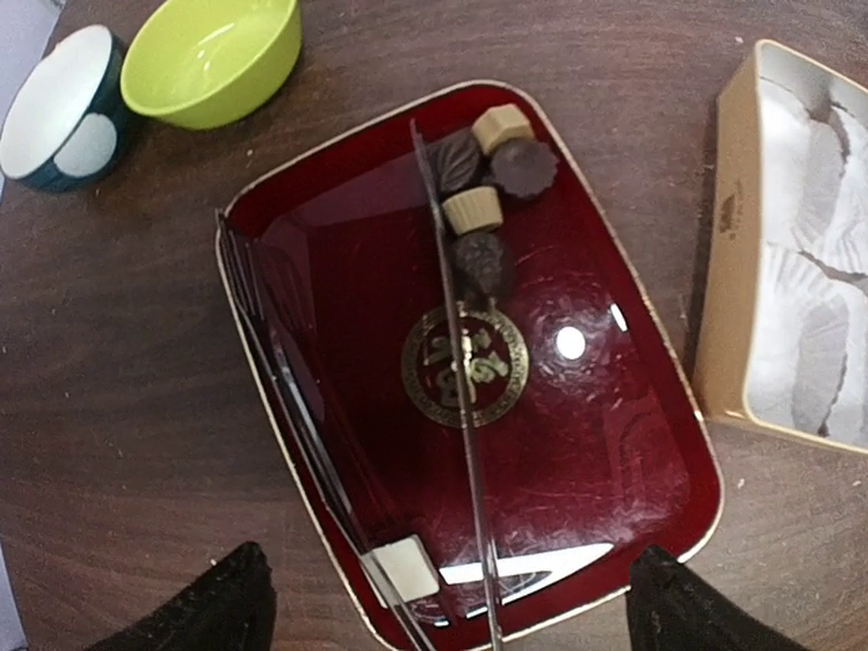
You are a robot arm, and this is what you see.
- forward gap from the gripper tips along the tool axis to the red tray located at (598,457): 88 millimetres
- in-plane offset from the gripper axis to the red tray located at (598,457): Right 65 millimetres and down 39 millimetres
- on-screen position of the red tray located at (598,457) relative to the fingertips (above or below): Above
